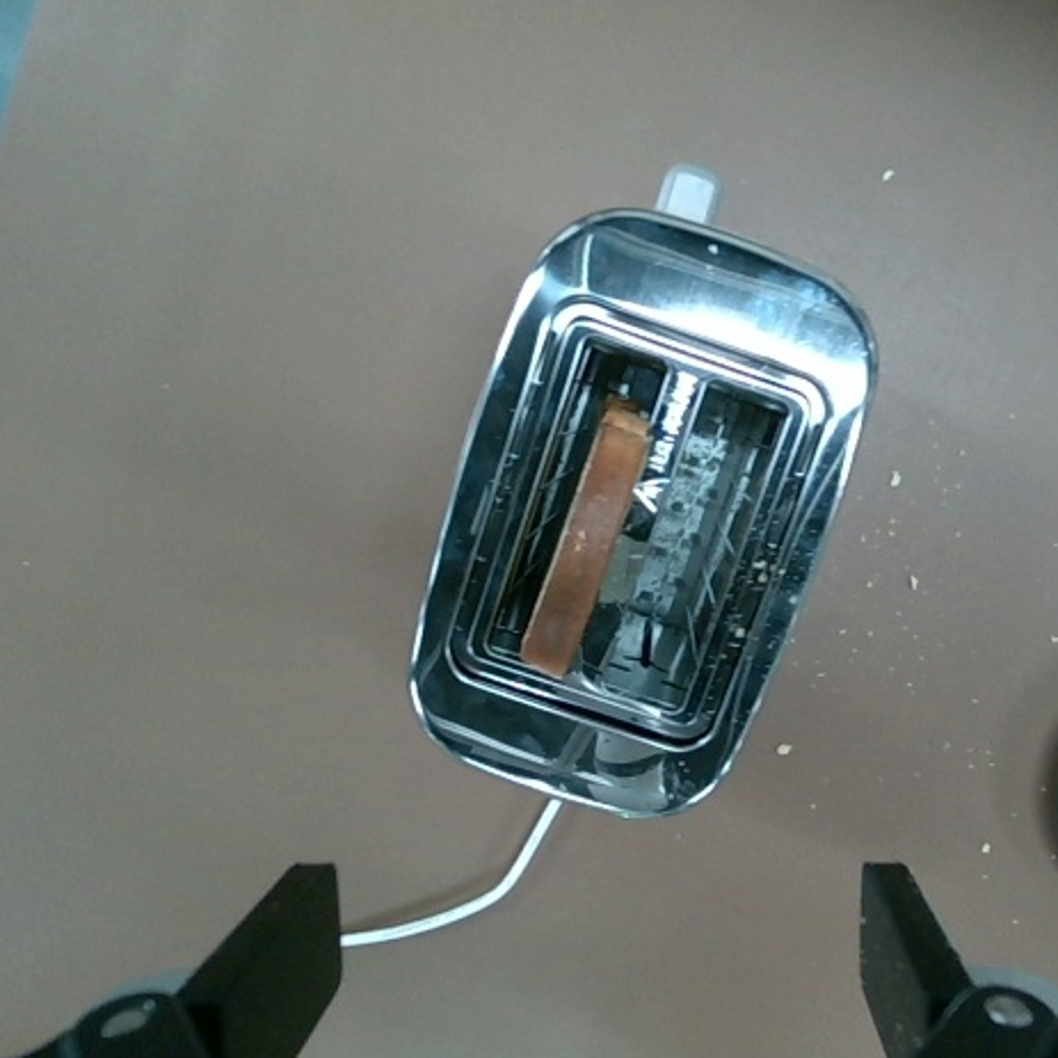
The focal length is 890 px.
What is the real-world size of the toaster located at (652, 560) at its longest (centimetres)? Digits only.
24.2
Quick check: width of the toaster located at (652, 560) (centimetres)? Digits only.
15.1
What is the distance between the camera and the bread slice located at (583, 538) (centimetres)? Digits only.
31.6
